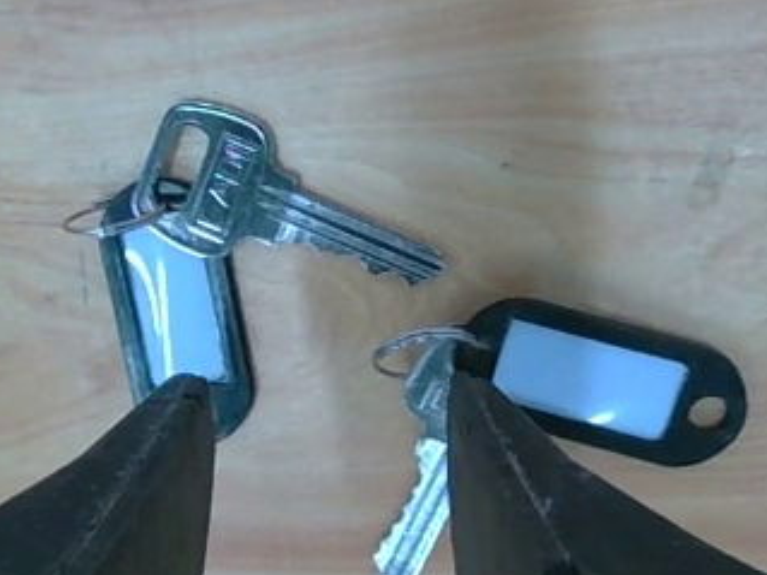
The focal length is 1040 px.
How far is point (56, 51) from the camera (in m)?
0.18
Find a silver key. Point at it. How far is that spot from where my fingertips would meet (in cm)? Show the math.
Where the fingertips would meet: at (289, 401), depth ≈ 14.9 cm
Silver key: at (246, 203), depth ≈ 17.4 cm
Ahead = object depth - fingertip depth = 17.4 - 14.9 = 2.5 cm
Right of the fingertips ≈ -0.8 cm
Down from the fingertips ≈ -3.0 cm
Straight-line distance = √(ahead² + right² + down²) = √(2.5² + (-0.8)² + (-3.0)²) = 4.0 cm
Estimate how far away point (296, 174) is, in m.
0.17
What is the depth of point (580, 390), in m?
0.17
